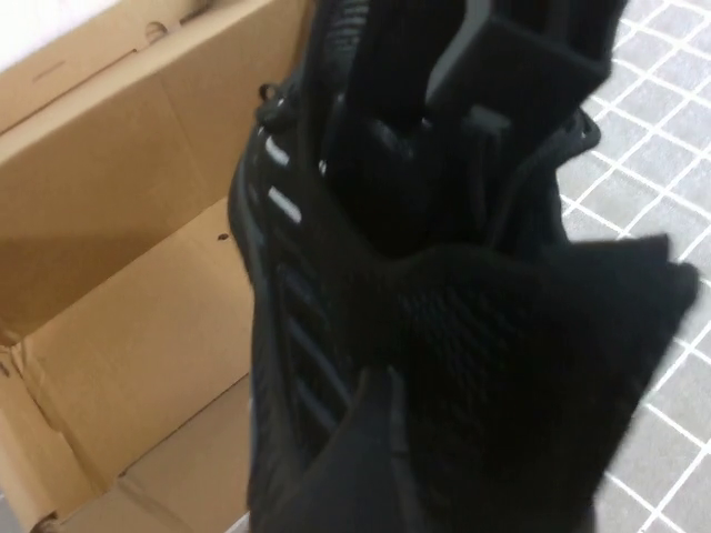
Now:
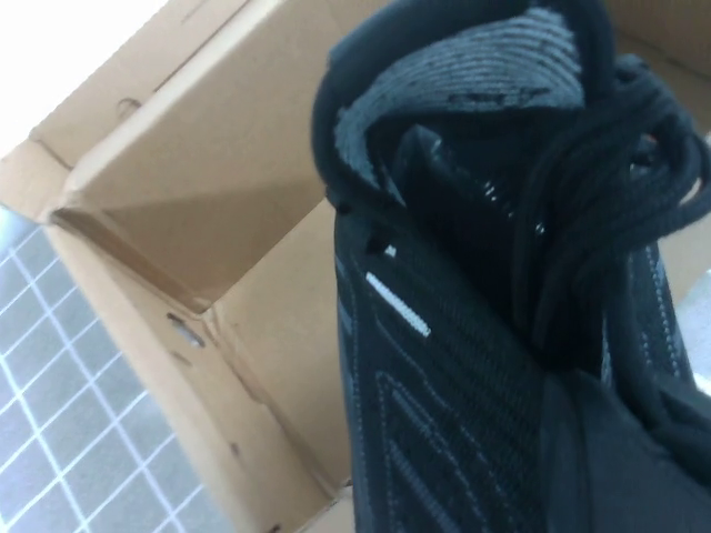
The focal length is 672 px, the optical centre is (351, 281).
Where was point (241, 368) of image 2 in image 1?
[43, 399]
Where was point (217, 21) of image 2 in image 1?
[67, 83]
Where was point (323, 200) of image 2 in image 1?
[145, 255]
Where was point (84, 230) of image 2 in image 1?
out of view
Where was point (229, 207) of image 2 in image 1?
[53, 249]
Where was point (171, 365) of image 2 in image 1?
out of view
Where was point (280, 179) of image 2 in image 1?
[106, 231]
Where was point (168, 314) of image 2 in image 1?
out of view
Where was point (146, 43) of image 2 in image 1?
out of view
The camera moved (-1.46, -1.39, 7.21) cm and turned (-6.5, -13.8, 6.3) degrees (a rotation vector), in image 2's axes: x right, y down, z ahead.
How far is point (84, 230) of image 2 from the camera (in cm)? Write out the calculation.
Same point in image 1: out of view, so can't triangulate
Depth by eye ≈ 35.2 cm
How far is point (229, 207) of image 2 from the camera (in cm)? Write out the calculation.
Same point in image 1: (53, 249)
Lens distortion: small
Corrected for the turn = (53, 249) rotated by (6.5, 13.8, -6.3) degrees = (224, 199)
Shift in y = 199 - 207 = -8 px, too small to triangulate
Depth by eye ≈ 39.8 cm
